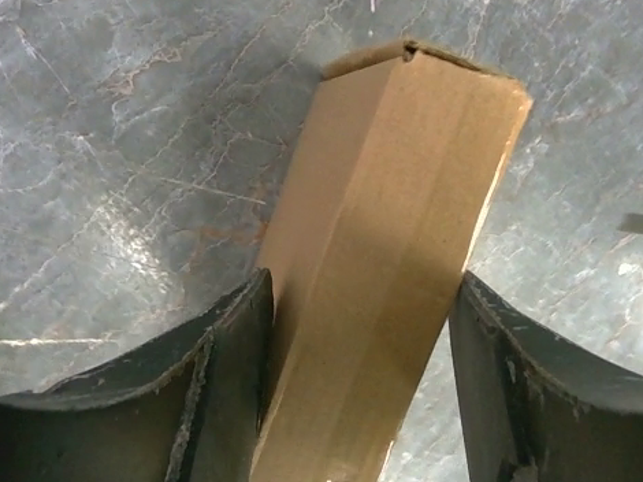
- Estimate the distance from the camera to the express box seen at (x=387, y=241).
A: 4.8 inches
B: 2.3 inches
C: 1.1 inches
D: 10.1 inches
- A
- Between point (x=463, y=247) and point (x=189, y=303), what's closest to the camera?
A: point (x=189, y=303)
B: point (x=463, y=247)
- B
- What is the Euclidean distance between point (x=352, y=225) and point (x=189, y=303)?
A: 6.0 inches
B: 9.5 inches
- A
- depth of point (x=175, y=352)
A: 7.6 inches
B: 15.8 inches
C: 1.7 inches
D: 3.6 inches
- D
